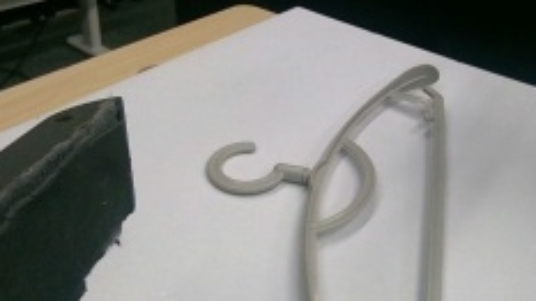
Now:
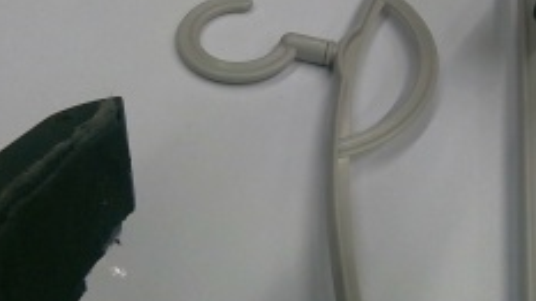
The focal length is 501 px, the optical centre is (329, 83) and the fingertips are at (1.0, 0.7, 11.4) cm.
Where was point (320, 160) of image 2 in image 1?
[298, 237]
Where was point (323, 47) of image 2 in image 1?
[301, 171]
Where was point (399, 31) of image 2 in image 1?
[352, 163]
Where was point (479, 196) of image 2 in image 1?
[402, 259]
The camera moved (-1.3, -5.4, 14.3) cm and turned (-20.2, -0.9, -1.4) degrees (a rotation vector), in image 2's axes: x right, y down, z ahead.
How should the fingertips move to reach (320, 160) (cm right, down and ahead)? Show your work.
Same point in image 1: (298, 237)
Lens distortion: small
With the camera's turn undone = (298, 237) rotated by (20.2, 0.9, 1.4) degrees = (306, 55)
Disparity in y = 55 − 160 = -105 px
Pixels from centre = 55 − 83 = -28 px
Depth = (focal length × move down − pixels from centre × move ahead) / disparity = (501 × (-5.4) − (-28) × 14.3) / (-105) = (-2705.4 − (-400.4)) / (-105) = -2305 / (-105) = 22.0 cm
Right of the camera = (x − centre x) × depth / focal length = (320 − 329) × 22.0 / 501 = -0.4 cm
Down from the camera = (y − centre y) × depth / focal length = (160 − 83) × 22.0 / 501 = 3.4 cm
From the fingertips = (right, down, depth) − fingertips = (-0.4, 3.4, 22.0) − (1.0, 0.7, 11.4) = (-1.4, 2.7, 10.6) cm
Between the fingers? no
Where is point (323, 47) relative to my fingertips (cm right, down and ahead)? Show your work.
Same point in image 1: (301, 171)
Lens distortion: small
With the camera's turn undone = (301, 171) rotated by (20.2, 0.9, 1.4) degrees = (309, -8)
Disparity in y = -8 − 47 = -55 px
Pixels from centre = -8 − 83 = -91 px
Depth = (focal length × move down − pixels from centre × move ahead) / disparity = (501 × (-5.4) − (-91) × 14.3) / (-55) = (-2705.4 − (-1301.3)) / (-55) = -1404.1 / (-55) = 25.5 cm
Right of the camera = (x − centre x) × depth / focal length = (323 − 329) × 25.5 / 501 = -0.3 cm
Down from the camera = (y − centre y) × depth / focal length = (47 − 83) × 25.5 / 501 = -1.8 cm
From the fingertips = (right, down, depth) − fingertips = (-0.3, -1.8, 25.5) − (1.0, 0.7, 11.4) = (-1.3, -2.5, 14.1) cm
Between the fingers? no
